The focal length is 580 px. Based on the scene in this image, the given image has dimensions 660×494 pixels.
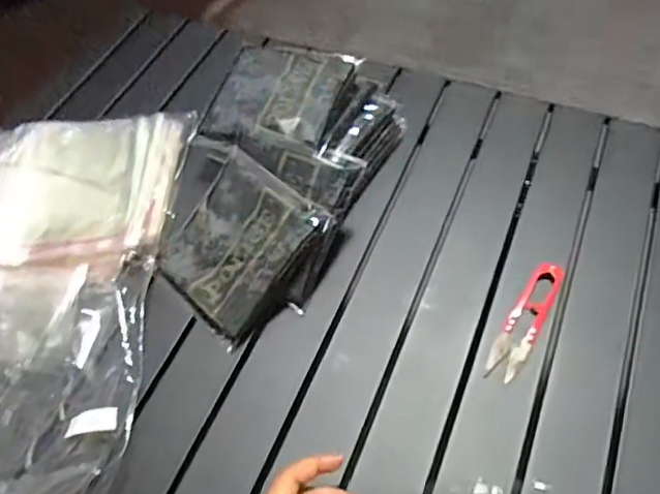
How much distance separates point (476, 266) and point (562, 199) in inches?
4.58

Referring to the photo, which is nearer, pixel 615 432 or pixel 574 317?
pixel 615 432

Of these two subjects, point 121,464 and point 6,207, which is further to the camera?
point 6,207

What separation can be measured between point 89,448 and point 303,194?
0.857 feet

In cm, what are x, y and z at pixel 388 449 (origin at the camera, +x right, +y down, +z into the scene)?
(4.4, 15.4, 44.3)

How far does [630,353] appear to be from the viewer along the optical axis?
474mm

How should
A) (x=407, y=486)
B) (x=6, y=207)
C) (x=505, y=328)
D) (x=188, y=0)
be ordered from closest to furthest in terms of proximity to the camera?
(x=407, y=486) → (x=505, y=328) → (x=6, y=207) → (x=188, y=0)

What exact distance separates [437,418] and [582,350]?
13.5 cm

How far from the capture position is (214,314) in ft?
1.64

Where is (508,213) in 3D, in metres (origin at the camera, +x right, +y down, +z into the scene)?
(0.172, -0.032, 0.560)

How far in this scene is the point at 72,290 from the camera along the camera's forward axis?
0.52m

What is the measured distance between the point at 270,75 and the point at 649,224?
39.1 centimetres

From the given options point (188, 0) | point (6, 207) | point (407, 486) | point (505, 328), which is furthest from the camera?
point (188, 0)

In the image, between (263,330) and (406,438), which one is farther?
(263,330)

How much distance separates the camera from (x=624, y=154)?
0.59 meters

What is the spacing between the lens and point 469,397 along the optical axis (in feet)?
1.50

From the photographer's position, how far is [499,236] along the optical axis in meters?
0.55

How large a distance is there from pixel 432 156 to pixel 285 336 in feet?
0.81

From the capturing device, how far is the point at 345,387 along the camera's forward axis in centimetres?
47.4

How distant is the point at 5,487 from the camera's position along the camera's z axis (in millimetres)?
433

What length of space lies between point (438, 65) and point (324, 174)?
3.125 feet

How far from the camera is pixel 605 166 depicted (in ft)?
1.92

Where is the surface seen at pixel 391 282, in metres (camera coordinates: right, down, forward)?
(0.055, 0.032, 0.523)
